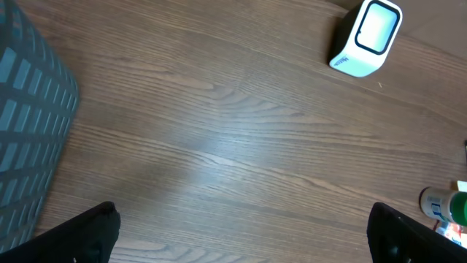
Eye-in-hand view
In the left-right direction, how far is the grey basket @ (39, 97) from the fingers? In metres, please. Best guess: 0.196 metres left.
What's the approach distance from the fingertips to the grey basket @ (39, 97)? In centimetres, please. Around 15.6 centimetres forward.
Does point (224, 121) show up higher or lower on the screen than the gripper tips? Point (224, 121) is higher in the picture.
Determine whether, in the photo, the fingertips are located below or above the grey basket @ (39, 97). In the photo, the fingertips are below the grey basket @ (39, 97).
